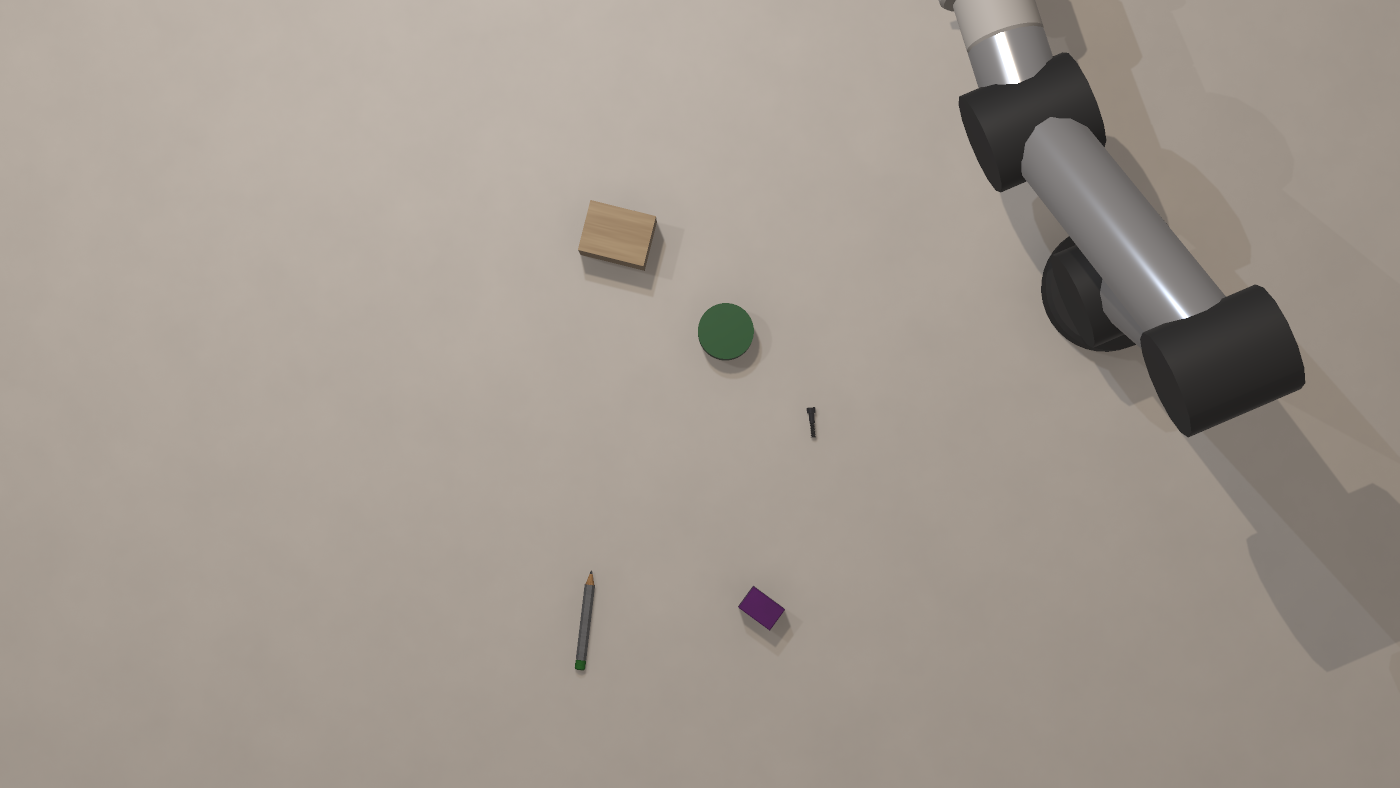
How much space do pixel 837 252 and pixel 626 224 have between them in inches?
7.49

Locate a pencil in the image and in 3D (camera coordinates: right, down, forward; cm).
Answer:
(585, 623), at (-10.0, 19.9, 197.2)

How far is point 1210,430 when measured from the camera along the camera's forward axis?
1986 millimetres

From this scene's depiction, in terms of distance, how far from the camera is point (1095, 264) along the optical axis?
1.749m

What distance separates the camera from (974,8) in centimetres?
182.7

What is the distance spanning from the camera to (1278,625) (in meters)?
1.980

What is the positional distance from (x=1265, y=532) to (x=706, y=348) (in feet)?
1.689

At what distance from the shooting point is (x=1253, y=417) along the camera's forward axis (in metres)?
1.987

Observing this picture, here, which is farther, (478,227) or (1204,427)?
(478,227)

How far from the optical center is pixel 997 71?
5.959 feet

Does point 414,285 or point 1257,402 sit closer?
point 1257,402

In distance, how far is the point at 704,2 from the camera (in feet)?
6.564

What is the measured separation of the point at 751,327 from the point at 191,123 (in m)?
0.525

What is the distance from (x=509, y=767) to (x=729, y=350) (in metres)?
0.410

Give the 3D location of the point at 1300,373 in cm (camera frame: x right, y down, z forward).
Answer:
(43.8, -1.5, 165.6)

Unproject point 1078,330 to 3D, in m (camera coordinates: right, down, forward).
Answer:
(0.322, -0.054, 1.928)

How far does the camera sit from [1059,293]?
1956mm
